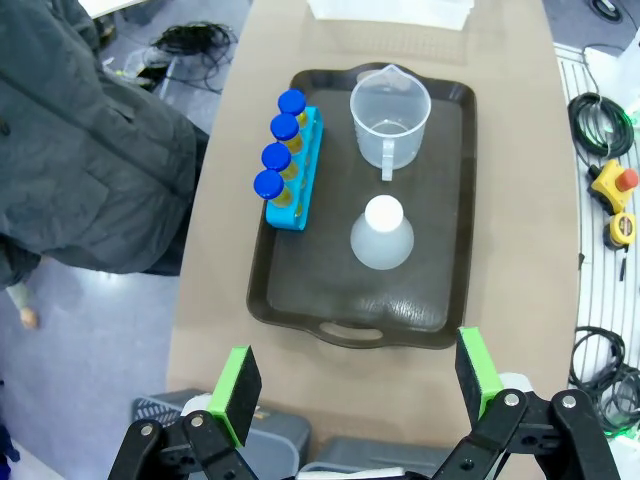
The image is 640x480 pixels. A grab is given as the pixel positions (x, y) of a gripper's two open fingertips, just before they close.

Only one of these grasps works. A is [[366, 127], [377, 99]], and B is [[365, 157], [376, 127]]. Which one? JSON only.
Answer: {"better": "B", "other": "finger_hits_object"}

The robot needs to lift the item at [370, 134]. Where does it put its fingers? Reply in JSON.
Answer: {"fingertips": [[390, 129], [390, 183]]}

